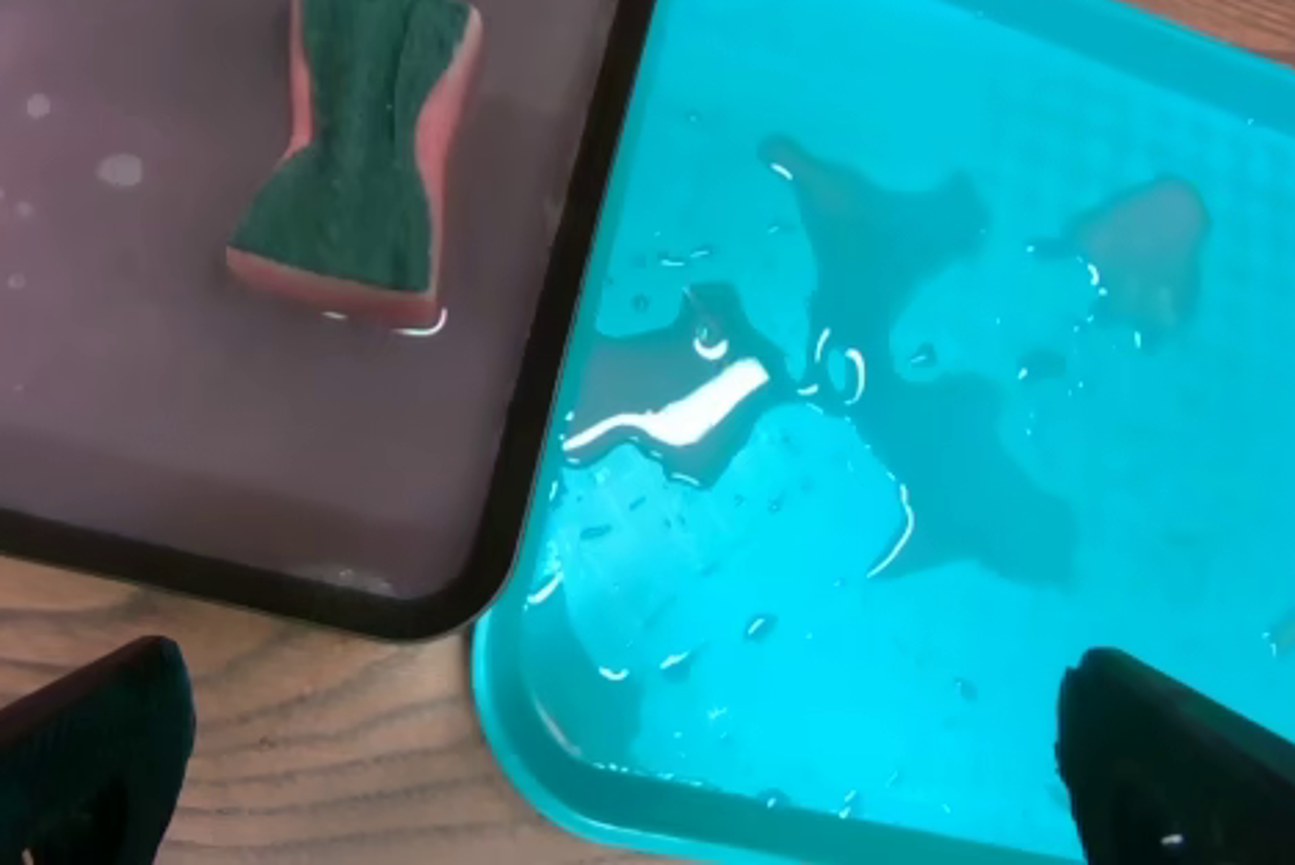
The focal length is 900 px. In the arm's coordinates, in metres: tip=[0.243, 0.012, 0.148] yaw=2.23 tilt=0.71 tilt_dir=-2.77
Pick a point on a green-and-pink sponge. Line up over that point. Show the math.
Green-and-pink sponge: at (360, 134)
Spot straight below the gripper: (487, 617)
Offset right in the picture ≈ -0.040 m
Offset up in the picture ≈ 0.121 m
Picture right, in the arm's axes = (cos(yaw), sin(yaw)) = (cos(2.23), sin(2.23)) = (-0.612, 0.790)
Picture up, in the arm's axes = (-sin(yaw), cos(yaw)) = (-0.790, -0.612)
Move = offset right × picture right + offset up × picture up = -0.040 × (-0.612, 0.790) + 0.121 × (-0.790, -0.612) = (-0.071, -0.106) m
Target = tip + move = (0.243, 0.012) + (-0.071, -0.106) = (0.172, -0.094) m
Length of the move = √((-0.071)² + (-0.106)²) = 0.128 m
Lined up before the move (within 0.02 m)? 0.128 ≥ 0.02, so no
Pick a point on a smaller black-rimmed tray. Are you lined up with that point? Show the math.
Smaller black-rimmed tray: at (17, 286)
Spot straight below the gripper: (487, 617)
Offset right in the picture ≈ -0.125 m
Offset up in the picture ≈ 0.083 m
Picture right, in the arm's axes = (cos(yaw), sin(yaw)) = (cos(2.23), sin(2.23)) = (-0.612, 0.790)
Picture up, in the arm's axes = (-sin(yaw), cos(yaw)) = (-0.790, -0.612)
Move = offset right × picture right + offset up × picture up = -0.125 × (-0.612, 0.790) + 0.083 × (-0.790, -0.612) = (0.011, -0.150) m
Target = tip + move = (0.243, 0.012) + (0.011, -0.150) = (0.254, -0.138) m
Length of the move = √(0.011² + (-0.150)²) = 0.150 m
Lined up (within 0.02 m)? 0.150 ≥ 0.02, so no
